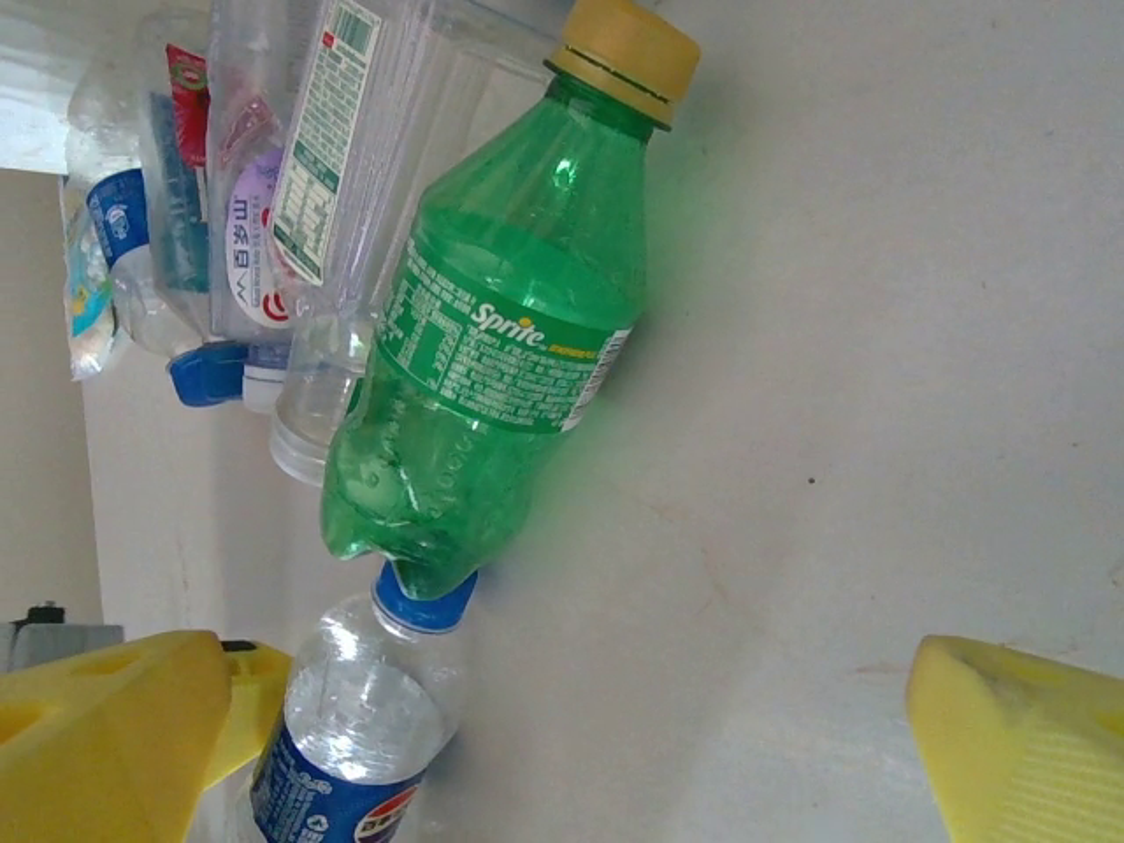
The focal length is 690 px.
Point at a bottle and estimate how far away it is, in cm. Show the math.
Position in the image: (517, 294)
Endpoints: (410, 238), (616, 350)
Size in the image = sqrt((616 - 410)^2 + (350 - 238)^2) = 234 px
True size ≈ 5.5 cm
Distance = focal length * true size / size in the image = 690 * 5.5 / 234 = 16.2 cm
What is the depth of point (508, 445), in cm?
17.0
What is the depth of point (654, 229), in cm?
18.7
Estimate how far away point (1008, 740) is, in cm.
7.4
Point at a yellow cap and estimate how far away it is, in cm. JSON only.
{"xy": [619, 48], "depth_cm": 14.0}
